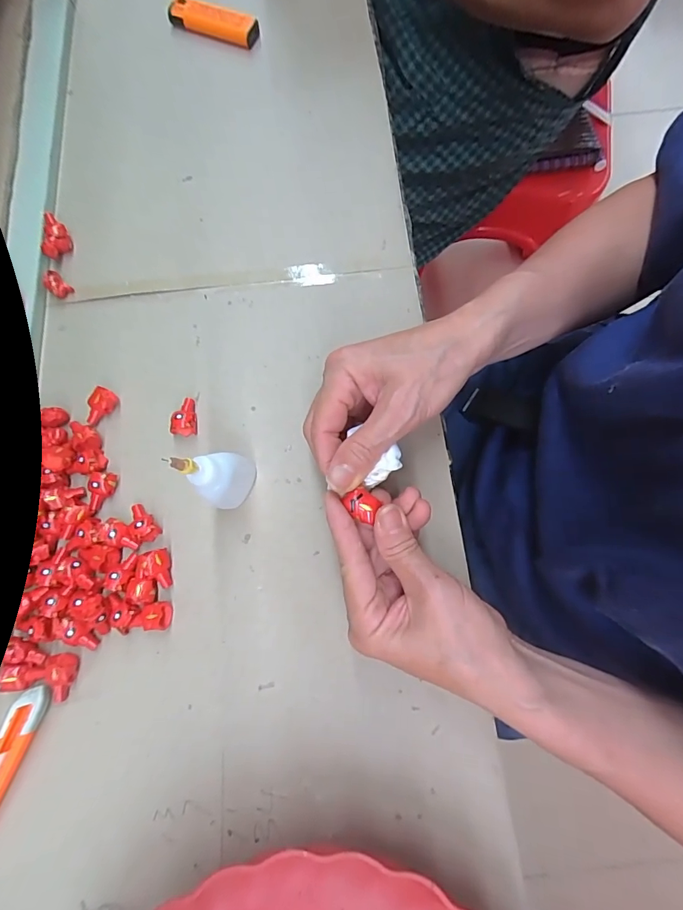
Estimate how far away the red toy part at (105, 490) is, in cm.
29.1
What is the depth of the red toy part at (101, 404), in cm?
30.6
